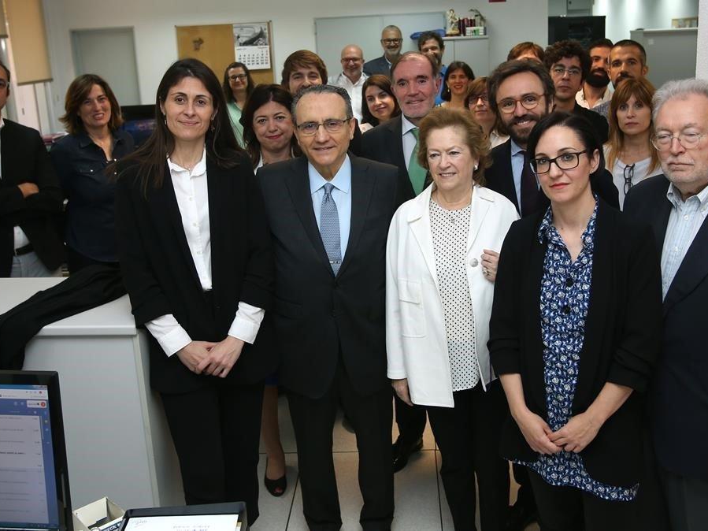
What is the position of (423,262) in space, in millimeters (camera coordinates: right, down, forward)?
(207, -8, 2159)

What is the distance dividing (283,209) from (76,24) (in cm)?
834

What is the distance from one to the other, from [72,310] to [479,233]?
1.24 metres

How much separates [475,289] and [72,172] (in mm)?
1931

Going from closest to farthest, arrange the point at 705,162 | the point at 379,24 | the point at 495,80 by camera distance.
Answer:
the point at 705,162, the point at 495,80, the point at 379,24

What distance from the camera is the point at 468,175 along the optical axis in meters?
2.18

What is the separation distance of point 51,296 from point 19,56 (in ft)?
21.1

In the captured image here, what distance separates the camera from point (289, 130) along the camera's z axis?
290cm

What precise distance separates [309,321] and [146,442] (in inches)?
24.3

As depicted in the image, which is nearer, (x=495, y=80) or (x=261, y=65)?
(x=495, y=80)

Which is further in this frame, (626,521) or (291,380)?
(291,380)

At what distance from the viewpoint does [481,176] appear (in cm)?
230

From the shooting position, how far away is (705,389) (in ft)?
5.82

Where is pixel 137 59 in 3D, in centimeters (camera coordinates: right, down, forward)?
(-281, -268, 951)

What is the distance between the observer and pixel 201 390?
226 centimetres

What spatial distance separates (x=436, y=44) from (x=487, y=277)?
4306 mm

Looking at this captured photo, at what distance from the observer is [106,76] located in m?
9.59

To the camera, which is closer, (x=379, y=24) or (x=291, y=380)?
(x=291, y=380)

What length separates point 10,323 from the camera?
2.01m

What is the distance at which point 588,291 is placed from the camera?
1804 mm

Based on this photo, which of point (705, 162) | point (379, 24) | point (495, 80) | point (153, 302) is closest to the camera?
point (705, 162)

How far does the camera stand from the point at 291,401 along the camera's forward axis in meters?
2.45

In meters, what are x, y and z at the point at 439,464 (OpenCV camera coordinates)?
(0.37, 0.85, 3.10)
